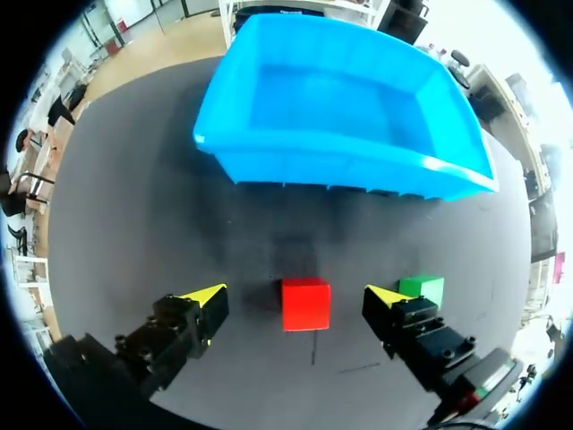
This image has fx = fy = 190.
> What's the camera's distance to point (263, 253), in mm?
Around 135 mm.
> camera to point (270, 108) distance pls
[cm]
About 14.8 cm from the camera.
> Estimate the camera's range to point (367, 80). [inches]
Roughly 6.6 in from the viewpoint.
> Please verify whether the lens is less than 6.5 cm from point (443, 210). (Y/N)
N
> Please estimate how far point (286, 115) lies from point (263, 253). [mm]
About 119 mm, straight-line.
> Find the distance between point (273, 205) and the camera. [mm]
141 mm or so.
